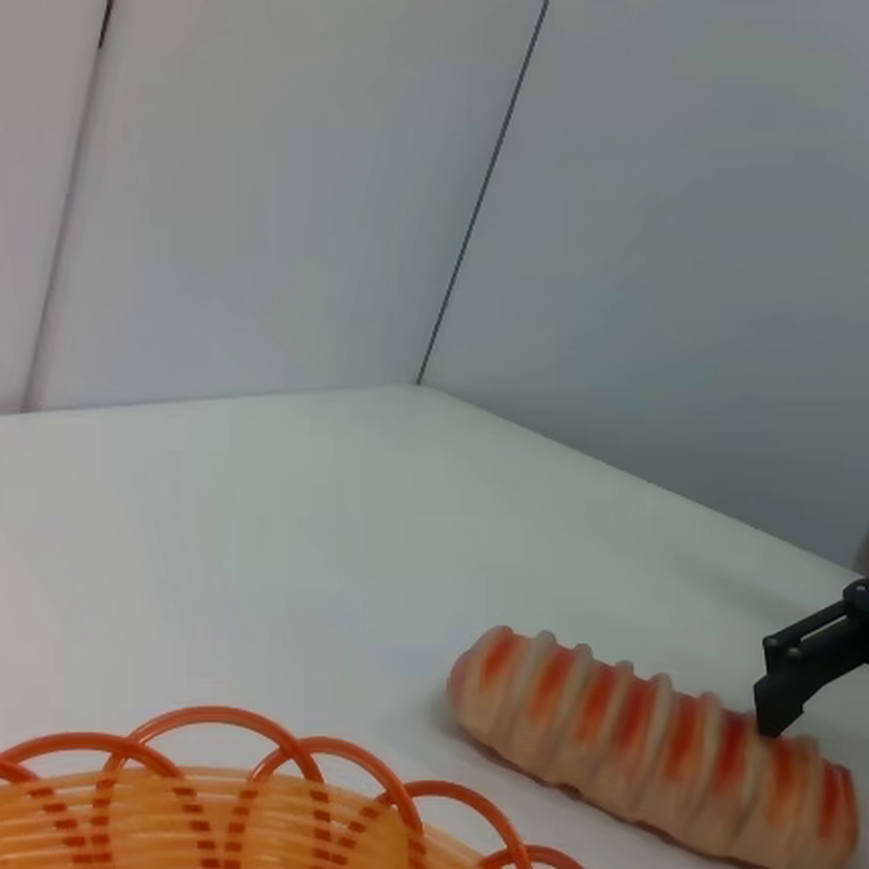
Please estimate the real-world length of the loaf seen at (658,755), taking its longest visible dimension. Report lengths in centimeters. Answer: roughly 15.1 centimeters
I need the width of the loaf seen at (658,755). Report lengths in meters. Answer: roughly 0.049 meters
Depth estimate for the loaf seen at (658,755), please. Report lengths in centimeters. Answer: roughly 42.1 centimeters
